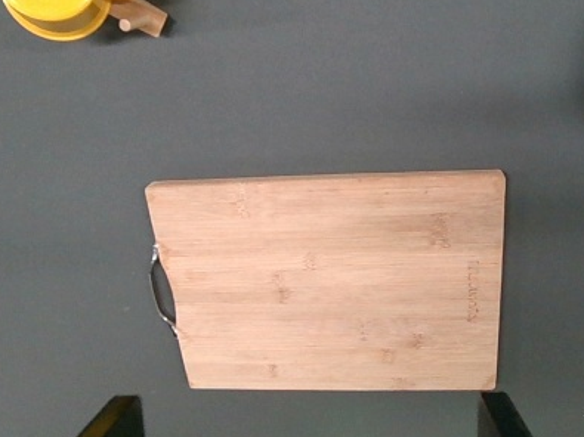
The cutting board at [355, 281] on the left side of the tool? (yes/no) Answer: no
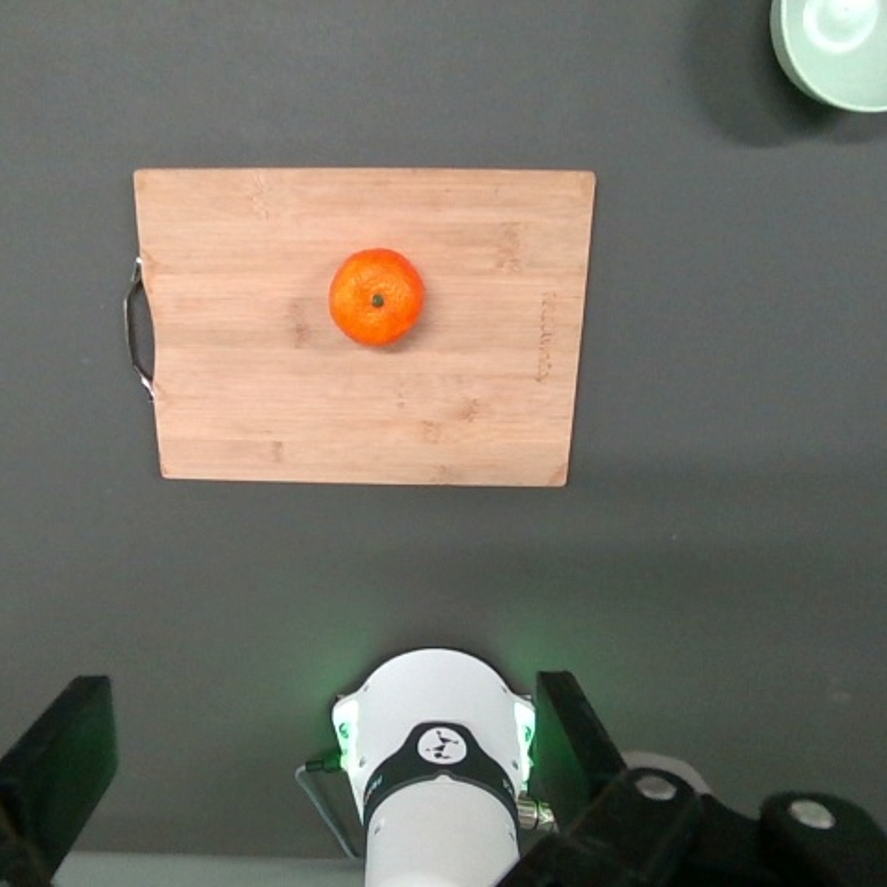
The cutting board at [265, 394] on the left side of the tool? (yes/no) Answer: yes
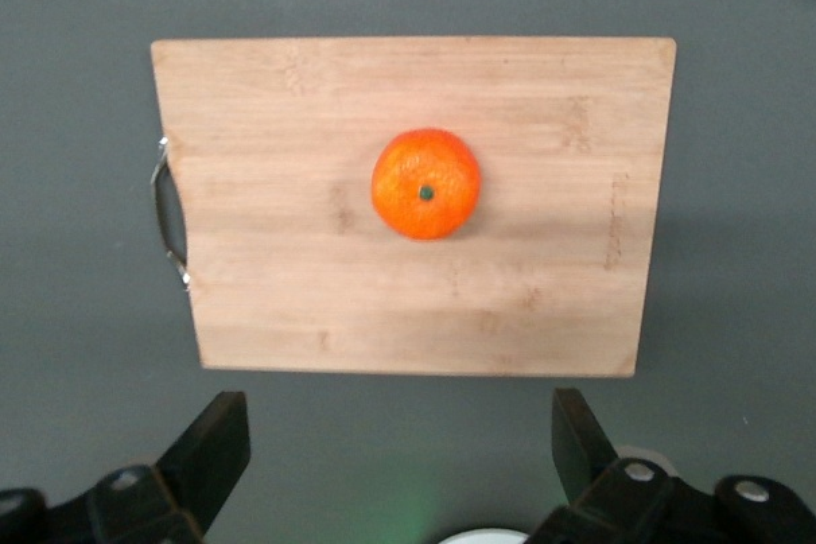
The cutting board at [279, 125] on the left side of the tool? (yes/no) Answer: yes
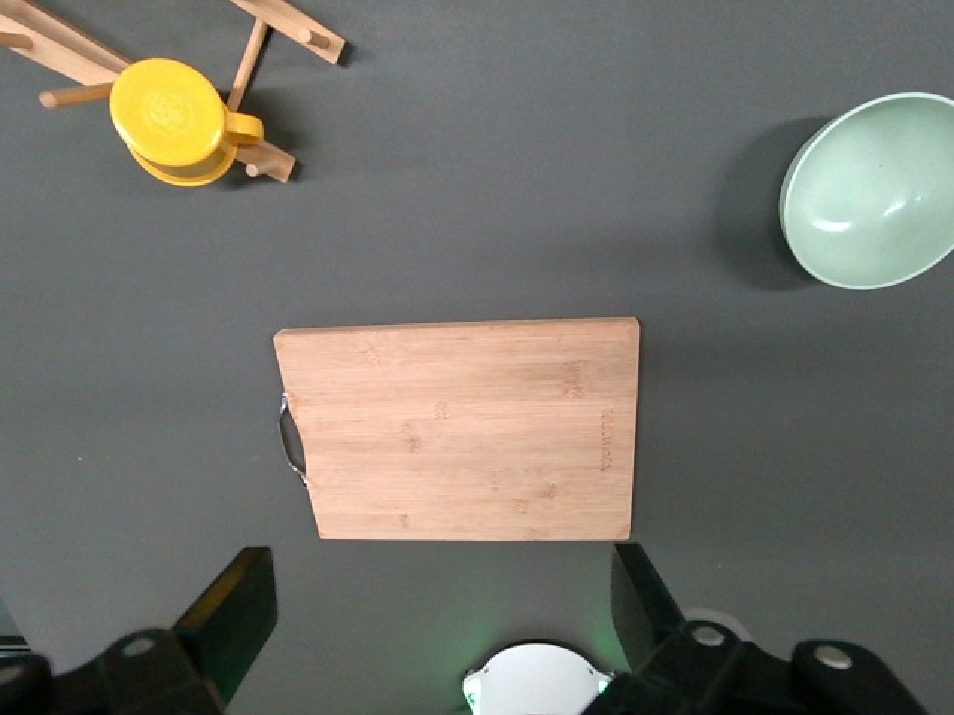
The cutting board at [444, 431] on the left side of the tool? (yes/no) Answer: yes
